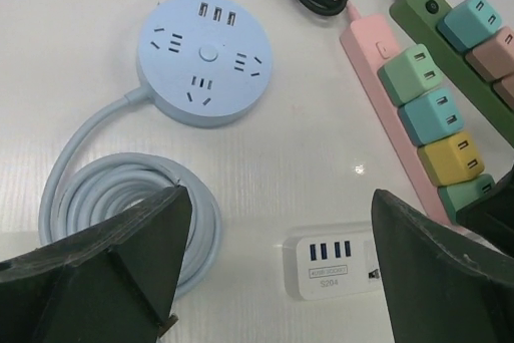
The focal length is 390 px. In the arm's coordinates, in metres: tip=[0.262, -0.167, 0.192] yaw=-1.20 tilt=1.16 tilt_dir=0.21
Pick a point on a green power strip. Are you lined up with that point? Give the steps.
Green power strip: pixel (420, 9)
Spot straight below the gripper: (214, 218)
Error right in the picture ≈ 0.202 m
Error up in the picture ≈ 0.223 m
Picture right, in the arm's axes = (cos(yaw), sin(yaw)) = (cos(-1.20), sin(-1.20)) = (0.362, -0.932)
Picture up, in the arm's axes = (-sin(yaw), cos(yaw)) = (0.932, 0.362)
Move = error right × picture right + error up × picture up = 0.202 × (0.362, -0.932) + 0.223 × (0.932, 0.362) = (0.281, -0.108) m
Target = tip + move = (0.262, -0.167) + (0.281, -0.108) = (0.543, -0.275) m
Distance to move = √(0.281² + (-0.108)²) = 0.301 m
Lined up (within 0.02 m)? 0.301 ≥ 0.02, so no
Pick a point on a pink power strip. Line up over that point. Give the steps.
Pink power strip: pixel (369, 41)
Spot straight below the gripper: (214, 218)
Error right in the picture ≈ 0.138 m
Error up in the picture ≈ 0.174 m
Picture right, in the arm's axes = (cos(yaw), sin(yaw)) = (cos(-1.20), sin(-1.20)) = (0.362, -0.932)
Picture up, in the arm's axes = (-sin(yaw), cos(yaw)) = (0.932, 0.362)
Move = error right × picture right + error up × picture up = 0.138 × (0.362, -0.932) + 0.174 × (0.932, 0.362) = (0.212, -0.066) m
Target = tip + move = (0.262, -0.167) + (0.212, -0.066) = (0.474, -0.233) m
Distance to move = √(0.212² + (-0.066)²) = 0.222 m
Already lined up (within 0.02 m)? 0.222 ≥ 0.02, so no
